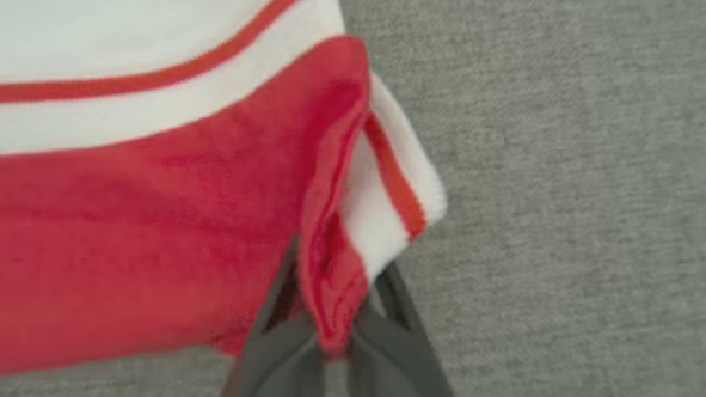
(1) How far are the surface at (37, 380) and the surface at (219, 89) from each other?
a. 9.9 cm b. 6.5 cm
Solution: b
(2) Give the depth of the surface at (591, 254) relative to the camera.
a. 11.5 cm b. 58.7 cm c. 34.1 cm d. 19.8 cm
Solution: a
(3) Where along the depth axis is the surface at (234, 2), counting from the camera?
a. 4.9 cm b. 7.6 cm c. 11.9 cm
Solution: c
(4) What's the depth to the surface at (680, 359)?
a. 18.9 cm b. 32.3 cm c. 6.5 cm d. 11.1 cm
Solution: d
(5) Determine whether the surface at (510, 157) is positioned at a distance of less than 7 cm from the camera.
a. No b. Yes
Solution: a
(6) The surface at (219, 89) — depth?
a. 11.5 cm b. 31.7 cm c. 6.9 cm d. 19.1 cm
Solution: a
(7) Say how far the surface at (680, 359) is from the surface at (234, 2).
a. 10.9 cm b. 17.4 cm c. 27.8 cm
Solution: a
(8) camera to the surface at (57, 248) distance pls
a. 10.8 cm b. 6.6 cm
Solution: a
